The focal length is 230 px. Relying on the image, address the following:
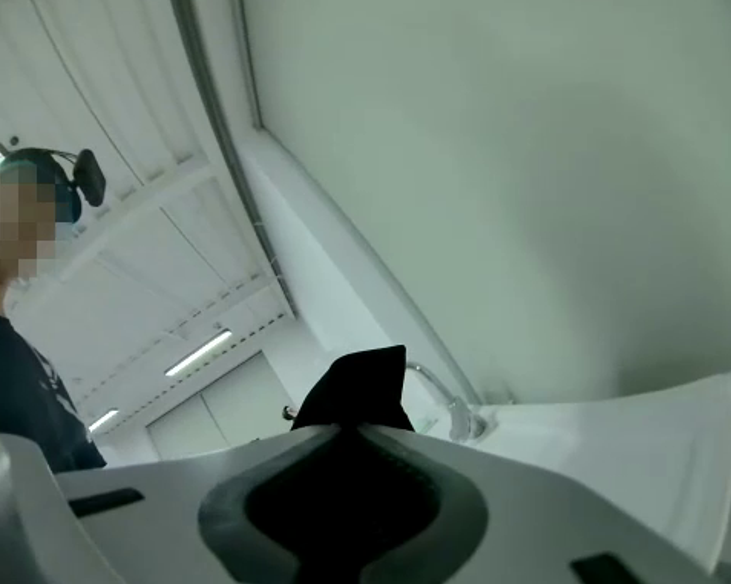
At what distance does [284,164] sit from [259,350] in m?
3.947

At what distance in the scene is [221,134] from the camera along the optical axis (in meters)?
1.189

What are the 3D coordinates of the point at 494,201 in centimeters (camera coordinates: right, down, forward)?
(24.4, -17.3, 39.8)

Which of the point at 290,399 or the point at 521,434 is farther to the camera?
the point at 290,399

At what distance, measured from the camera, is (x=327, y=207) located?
0.969 metres

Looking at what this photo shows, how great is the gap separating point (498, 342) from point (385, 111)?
0.650m

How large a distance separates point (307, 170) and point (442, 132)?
0.816 m

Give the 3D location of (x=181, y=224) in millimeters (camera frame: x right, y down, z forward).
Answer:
(-1548, -597, 1603)

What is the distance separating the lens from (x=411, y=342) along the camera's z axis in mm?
803

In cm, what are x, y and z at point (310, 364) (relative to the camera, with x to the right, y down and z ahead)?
(-102.1, 133.7, 408.1)

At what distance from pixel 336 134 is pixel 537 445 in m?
0.971

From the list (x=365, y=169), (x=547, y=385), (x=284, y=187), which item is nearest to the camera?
(x=547, y=385)

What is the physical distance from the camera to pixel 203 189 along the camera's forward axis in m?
1.514

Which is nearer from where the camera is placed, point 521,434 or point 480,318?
point 521,434

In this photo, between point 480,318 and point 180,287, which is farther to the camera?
point 180,287

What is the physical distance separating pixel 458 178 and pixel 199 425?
5.398 meters

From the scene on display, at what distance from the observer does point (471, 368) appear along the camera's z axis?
28.99 inches

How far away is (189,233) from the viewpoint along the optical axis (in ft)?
5.674

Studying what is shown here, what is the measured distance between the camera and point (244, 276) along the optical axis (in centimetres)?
277.4

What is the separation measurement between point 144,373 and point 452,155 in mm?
4264

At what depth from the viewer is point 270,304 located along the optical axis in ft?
12.471

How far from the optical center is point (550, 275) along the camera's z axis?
0.364 meters

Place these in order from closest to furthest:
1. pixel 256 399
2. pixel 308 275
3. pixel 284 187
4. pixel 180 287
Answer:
pixel 284 187, pixel 308 275, pixel 180 287, pixel 256 399
